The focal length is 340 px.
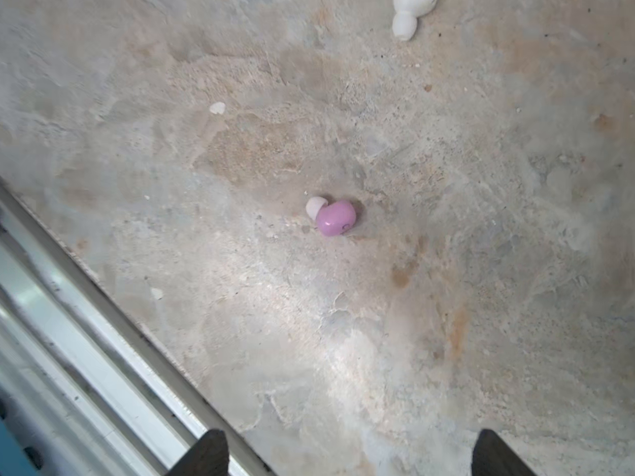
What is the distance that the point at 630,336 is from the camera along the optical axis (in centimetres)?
16.3

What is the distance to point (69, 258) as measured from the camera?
0.772ft

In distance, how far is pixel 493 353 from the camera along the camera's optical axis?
178mm

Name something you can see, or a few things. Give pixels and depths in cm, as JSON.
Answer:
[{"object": "tiny lilac rounded earbud", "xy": [335, 219], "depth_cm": 18.0}]

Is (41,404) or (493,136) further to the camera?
(41,404)

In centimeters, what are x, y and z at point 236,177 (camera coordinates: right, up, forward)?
(-4.7, 3.2, 20.6)

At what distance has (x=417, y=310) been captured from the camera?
186 mm

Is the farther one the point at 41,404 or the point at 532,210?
the point at 41,404

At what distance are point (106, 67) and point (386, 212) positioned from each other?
0.188 m

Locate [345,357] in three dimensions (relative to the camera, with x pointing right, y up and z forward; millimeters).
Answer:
(17, -65, 197)

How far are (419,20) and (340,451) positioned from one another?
0.230 m

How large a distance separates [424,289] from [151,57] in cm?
20.3

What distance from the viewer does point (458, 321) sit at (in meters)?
0.182

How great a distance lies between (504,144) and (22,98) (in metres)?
0.293

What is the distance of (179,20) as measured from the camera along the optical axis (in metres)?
0.208

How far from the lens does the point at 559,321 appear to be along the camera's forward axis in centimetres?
17.0

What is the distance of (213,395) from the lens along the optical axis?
0.218 metres
